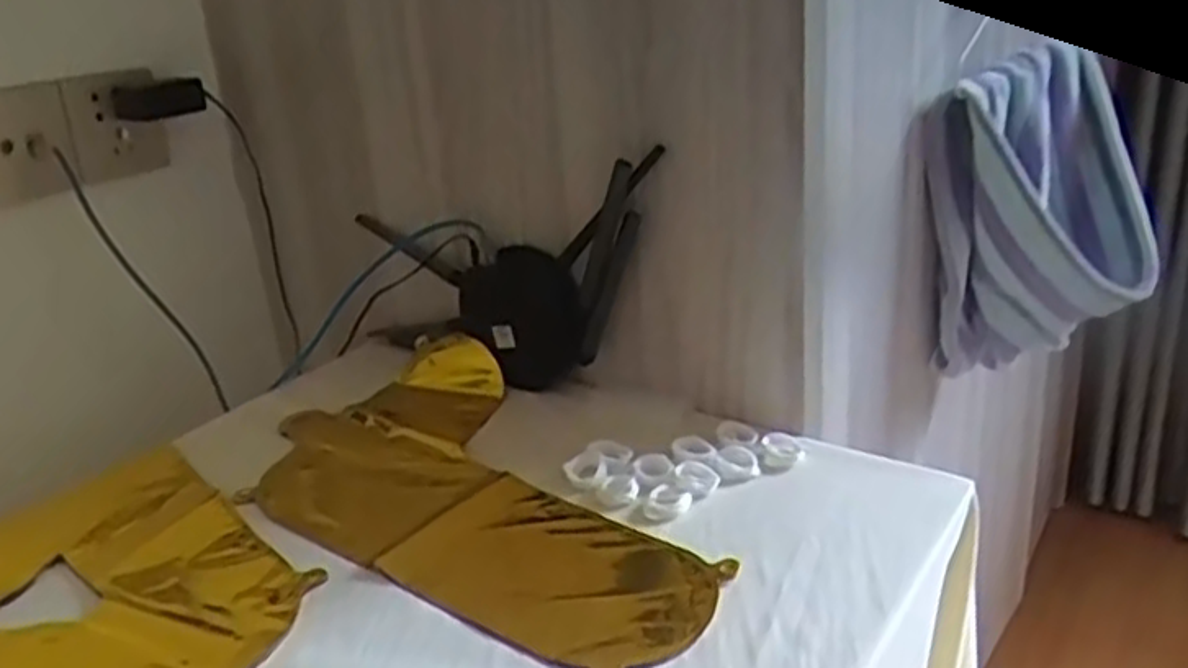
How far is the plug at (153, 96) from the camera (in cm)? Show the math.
Endpoints: (112, 107), (206, 94)
Actual size: about 8.4 cm
Size in pixels = sqrt((206 - 112)^2 + (107 - 94)^2) = 95 px
Focal length: about 990 px
Distance = focal length * actual size / size in pixels = 990 * 8.4 / 95 = 87.5 cm
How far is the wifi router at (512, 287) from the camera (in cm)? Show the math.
Endpoints: (356, 222), (665, 150)
Actual size: about 26.1 cm
Size in pixels = sqrt((665 - 356)^2 + (222 - 150)^2) = 317 px
Distance = focal length * actual size / size in pixels = 990 * 26.1 / 317 = 81.5 cm
